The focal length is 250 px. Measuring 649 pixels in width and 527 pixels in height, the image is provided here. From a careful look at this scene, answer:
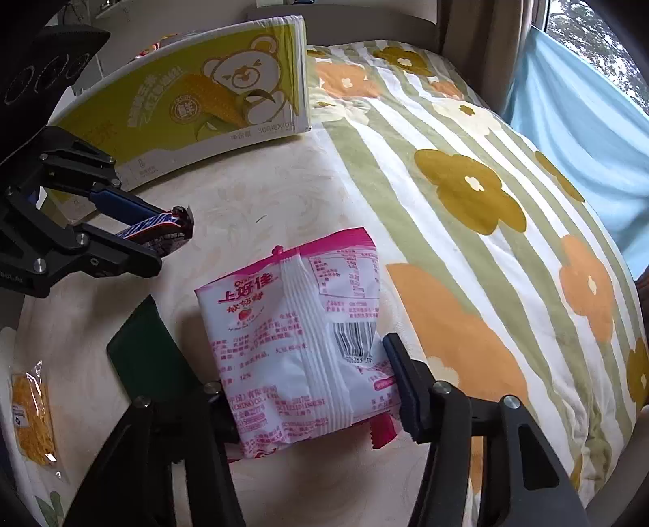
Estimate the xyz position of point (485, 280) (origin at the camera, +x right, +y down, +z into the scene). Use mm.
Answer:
(258, 7, 339)

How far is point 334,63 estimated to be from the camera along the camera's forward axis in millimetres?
686

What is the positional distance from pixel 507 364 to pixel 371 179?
37.2cm

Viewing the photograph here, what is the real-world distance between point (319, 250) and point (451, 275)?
0.930ft

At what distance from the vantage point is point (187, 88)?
129 millimetres

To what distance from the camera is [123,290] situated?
0.447ft

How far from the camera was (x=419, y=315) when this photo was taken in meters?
0.263

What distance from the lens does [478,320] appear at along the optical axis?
26.7 cm

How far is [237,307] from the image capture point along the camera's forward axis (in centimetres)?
9.6

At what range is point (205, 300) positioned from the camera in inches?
3.89

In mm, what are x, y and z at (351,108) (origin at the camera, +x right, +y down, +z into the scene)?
(79, -496, 609)

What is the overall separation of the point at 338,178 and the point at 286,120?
0.079 metres

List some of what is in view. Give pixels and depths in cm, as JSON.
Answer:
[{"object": "pink-and-white candy bag", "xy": [300, 336], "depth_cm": 8.7}]

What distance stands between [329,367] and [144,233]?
0.111 m

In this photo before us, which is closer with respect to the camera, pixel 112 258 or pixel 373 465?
pixel 112 258

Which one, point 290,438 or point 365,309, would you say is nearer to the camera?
point 290,438

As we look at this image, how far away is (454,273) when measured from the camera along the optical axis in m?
0.326

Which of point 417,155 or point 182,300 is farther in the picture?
point 417,155
